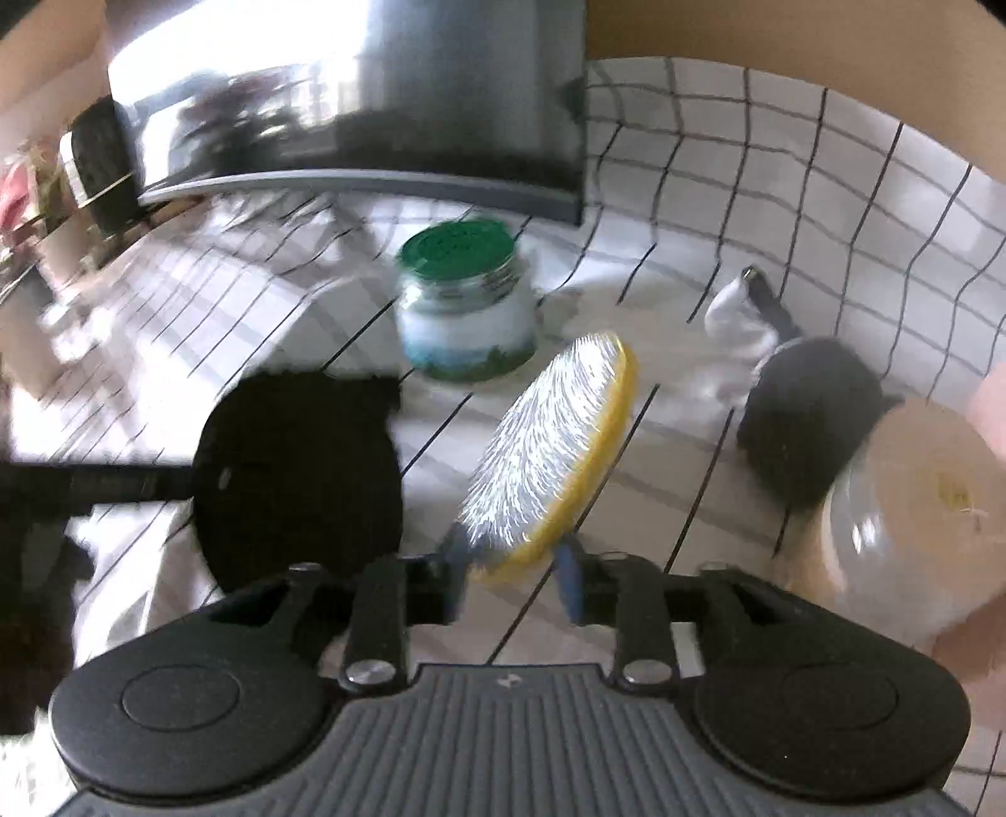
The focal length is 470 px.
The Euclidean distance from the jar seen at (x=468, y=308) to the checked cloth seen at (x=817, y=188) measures 236 millimetres.
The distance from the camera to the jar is 234 millimetres.
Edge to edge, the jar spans 78 millimetres.
